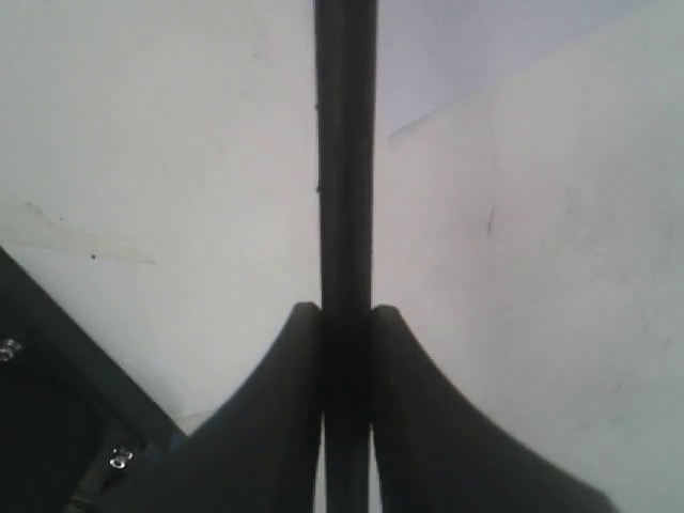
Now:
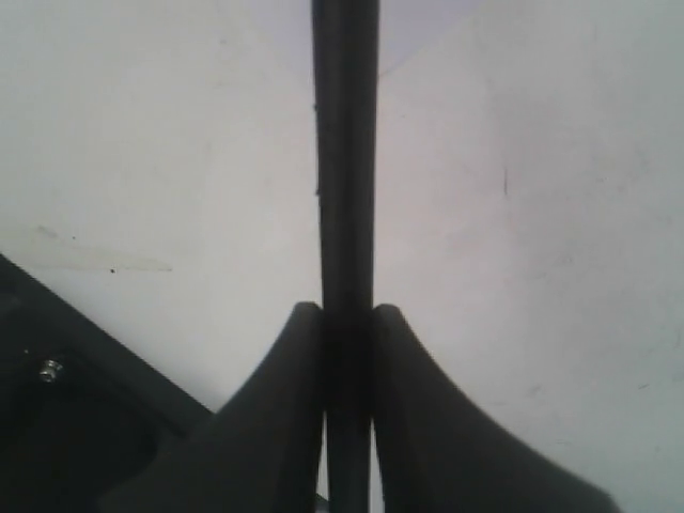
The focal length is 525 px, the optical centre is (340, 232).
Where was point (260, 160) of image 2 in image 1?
[263, 170]
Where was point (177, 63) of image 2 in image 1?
[203, 68]
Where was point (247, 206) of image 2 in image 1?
[242, 211]
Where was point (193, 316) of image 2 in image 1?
[166, 312]
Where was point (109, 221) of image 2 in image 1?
[101, 207]
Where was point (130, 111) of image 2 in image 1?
[147, 105]
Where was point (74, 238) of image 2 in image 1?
[61, 219]
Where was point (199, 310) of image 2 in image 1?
[173, 307]
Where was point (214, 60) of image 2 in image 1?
[239, 71]
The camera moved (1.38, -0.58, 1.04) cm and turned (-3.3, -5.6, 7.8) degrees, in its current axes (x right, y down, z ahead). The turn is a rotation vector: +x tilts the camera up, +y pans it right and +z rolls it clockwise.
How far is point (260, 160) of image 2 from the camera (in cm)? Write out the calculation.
In image 1: (263, 170)
Lens distortion: small
Corrected for the turn = (263, 170) rotated by (3.3, 5.6, -7.8) degrees = (305, 148)
Disparity in x = 305 - 260 = 45 px
Pixels from centre = 305 - 340 = -35 px
Depth = (focal length * move right - pixels from centre * move ahead) / disparity = (525 * 1.38 - (-35) * 1.04) / 45 = (724.5 - (-36.4)) / 45 = 760.9 / 45 = 16.9 cm
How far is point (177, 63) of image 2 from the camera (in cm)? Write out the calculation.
In image 1: (203, 68)
Lens distortion: small
Corrected for the turn = (203, 68) rotated by (3.3, 5.6, -7.8) degrees = (232, 55)
Disparity in x = 232 - 177 = 55 px
Pixels from centre = 232 - 340 = -108 px
Depth = (focal length * move right - pixels from centre * move ahead) / disparity = (525 * 1.38 - (-108) * 1.04) / 55 = (724.5 - (-112.32)) / 55 = 836.82 / 55 = 15.2 cm
